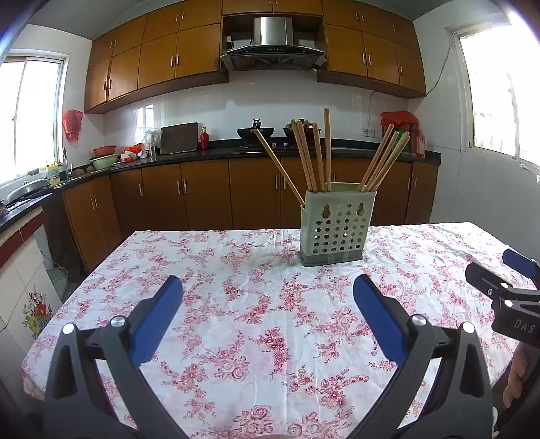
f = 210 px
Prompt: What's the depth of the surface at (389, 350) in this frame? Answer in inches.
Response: Roughly 2.5 in.

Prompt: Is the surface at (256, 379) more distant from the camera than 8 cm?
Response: yep

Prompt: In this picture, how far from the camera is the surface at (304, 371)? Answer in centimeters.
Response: About 18.5 cm.

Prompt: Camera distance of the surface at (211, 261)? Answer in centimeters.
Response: The depth is 40.3 cm.

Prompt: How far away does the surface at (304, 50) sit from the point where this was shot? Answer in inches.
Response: Depth: 49.0 in.

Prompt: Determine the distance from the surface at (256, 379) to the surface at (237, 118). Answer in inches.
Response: About 82.6 in, straight-line.

